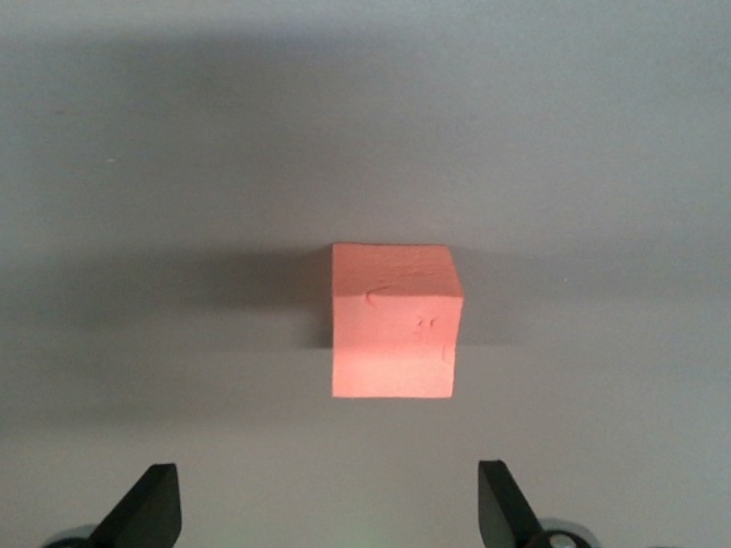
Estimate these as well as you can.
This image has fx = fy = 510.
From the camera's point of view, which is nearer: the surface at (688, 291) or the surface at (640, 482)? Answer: The surface at (688, 291).
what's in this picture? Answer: A salmon-orange block sits on a plain grey surface, with two black gripper fingers showing at the bottom edge.
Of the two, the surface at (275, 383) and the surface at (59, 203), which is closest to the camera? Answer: The surface at (59, 203).
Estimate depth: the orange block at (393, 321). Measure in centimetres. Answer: 24.2 centimetres.
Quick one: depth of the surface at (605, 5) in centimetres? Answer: 23.1 centimetres.
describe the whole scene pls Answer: The view looks down on a plain grey surface with a single salmon-orange block near the middle, which has a few small dents and marks on it. Soft shadows spread out to the left and right of the block. Two black gripper fingers poke in from the bottom edge, open and not touching the block.
